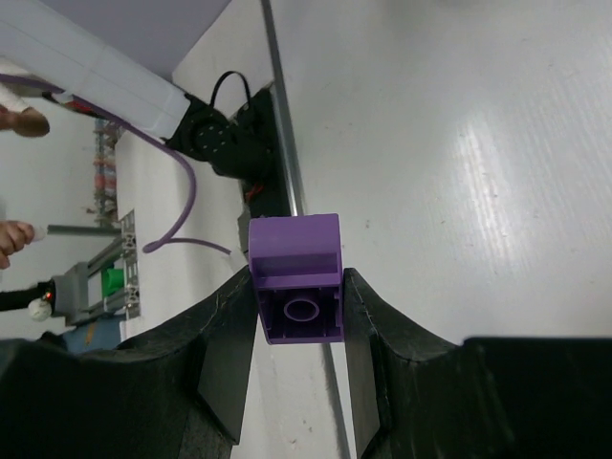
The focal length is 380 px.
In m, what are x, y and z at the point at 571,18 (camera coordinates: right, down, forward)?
(0.196, -0.159, 0.282)

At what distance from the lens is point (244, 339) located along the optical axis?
11.5cm

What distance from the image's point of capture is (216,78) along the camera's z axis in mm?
628

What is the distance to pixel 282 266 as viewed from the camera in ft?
0.429

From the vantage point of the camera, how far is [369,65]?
41.3cm

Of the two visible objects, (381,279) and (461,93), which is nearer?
(461,93)

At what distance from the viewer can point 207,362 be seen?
0.255 ft

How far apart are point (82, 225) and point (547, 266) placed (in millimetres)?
2280

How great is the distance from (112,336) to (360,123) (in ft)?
2.681

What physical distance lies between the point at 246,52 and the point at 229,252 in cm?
31.0

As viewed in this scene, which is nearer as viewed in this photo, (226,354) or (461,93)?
(226,354)

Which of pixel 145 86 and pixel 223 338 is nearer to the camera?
pixel 223 338

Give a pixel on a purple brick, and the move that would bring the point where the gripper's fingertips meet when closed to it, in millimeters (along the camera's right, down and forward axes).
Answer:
[296, 277], offset (0, -1, -15)

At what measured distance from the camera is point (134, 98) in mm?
362

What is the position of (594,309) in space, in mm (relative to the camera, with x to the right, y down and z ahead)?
(197, 57, 260)

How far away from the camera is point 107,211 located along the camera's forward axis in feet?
6.561

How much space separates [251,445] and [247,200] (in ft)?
1.094

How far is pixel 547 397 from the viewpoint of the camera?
0.031 metres
